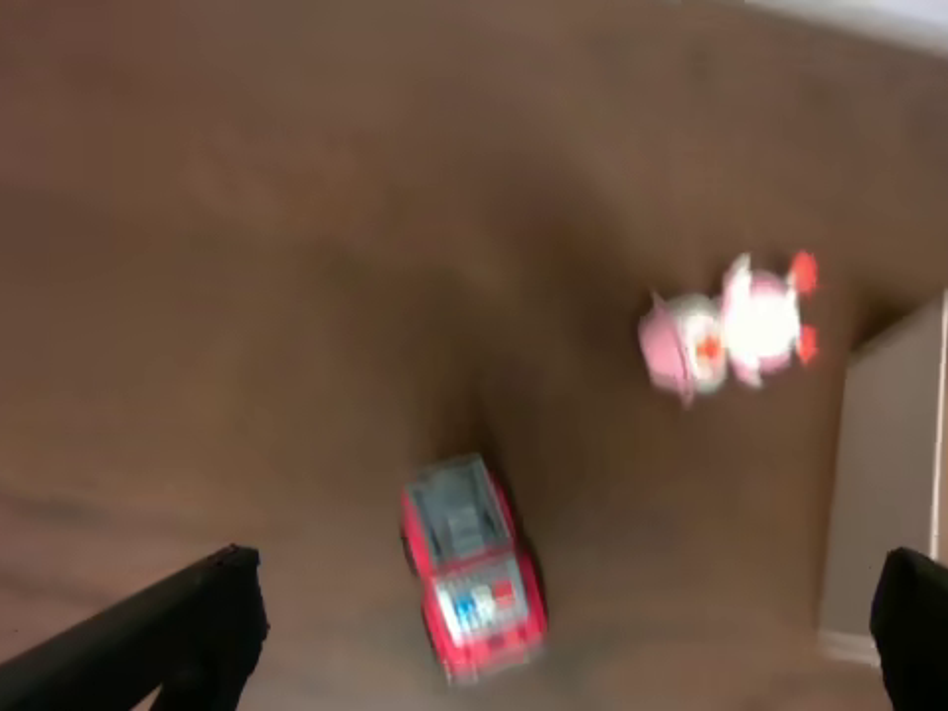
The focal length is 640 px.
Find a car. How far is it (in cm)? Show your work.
Location: (469, 555)
Edge pixels: (444, 463), (499, 667)
Span in the image = √((499 - 444)² + (667 - 463)²) = 211 px
Actual span ≈ 10.4 cm
Distance = focal length · actual span / span in the image = 640 · 10.4 / 211 = 31.5 cm
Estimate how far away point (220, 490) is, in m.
0.364
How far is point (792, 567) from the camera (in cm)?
38.7
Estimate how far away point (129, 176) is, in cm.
42.8
